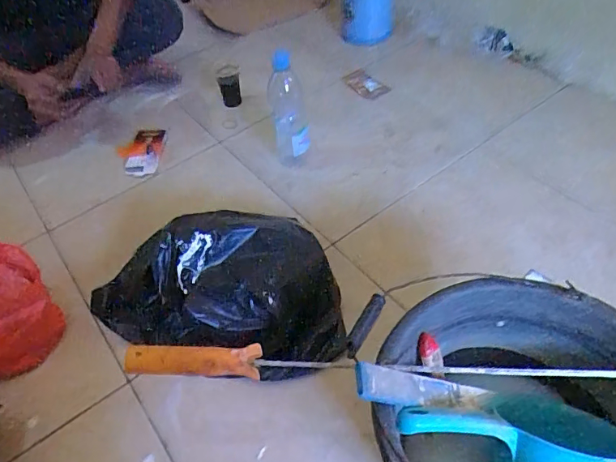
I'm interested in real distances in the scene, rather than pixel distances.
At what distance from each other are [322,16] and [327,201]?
0.472 metres

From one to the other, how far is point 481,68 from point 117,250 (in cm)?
94.5

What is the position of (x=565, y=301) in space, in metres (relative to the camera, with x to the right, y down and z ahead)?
(0.276, 0.075, 0.505)

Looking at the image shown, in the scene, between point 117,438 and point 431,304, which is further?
point 117,438

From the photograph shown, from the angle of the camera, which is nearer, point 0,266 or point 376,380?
point 376,380

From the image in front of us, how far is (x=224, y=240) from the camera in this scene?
27.25 inches

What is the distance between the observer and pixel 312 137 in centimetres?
95.9

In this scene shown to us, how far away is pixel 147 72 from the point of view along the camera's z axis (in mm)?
1174

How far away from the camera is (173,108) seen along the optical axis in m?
1.190

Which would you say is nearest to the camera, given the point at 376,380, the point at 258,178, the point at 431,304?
the point at 376,380

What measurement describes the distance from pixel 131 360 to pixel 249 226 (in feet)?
0.934

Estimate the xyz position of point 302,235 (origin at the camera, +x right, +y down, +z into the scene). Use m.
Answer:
(-0.008, 0.007, 0.732)

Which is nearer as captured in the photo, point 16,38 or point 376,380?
point 376,380

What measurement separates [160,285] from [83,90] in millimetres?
604

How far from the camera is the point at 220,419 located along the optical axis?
2.137 feet

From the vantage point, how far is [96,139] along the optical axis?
1071 millimetres

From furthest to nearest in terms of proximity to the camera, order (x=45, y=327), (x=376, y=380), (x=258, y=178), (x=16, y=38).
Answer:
1. (x=16, y=38)
2. (x=258, y=178)
3. (x=45, y=327)
4. (x=376, y=380)

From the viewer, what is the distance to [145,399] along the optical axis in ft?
2.220

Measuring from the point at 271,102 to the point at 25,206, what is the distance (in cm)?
63.1

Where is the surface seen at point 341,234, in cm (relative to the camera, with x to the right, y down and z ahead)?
(6.2, 0.7, 87.3)

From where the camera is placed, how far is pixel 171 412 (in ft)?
2.180

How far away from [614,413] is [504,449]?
12.4cm

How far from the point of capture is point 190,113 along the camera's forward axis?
1200 millimetres
